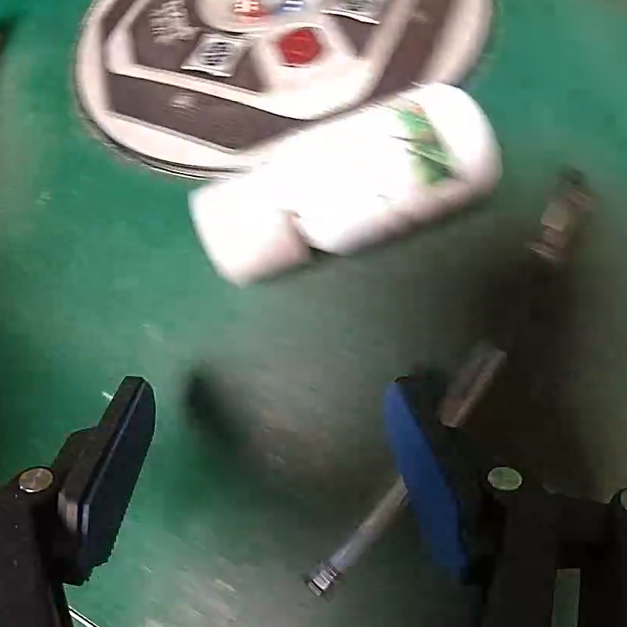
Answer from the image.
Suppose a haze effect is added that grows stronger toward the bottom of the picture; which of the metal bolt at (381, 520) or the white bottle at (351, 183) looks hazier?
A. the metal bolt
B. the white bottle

A

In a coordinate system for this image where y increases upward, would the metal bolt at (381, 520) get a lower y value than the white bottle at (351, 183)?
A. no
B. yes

B

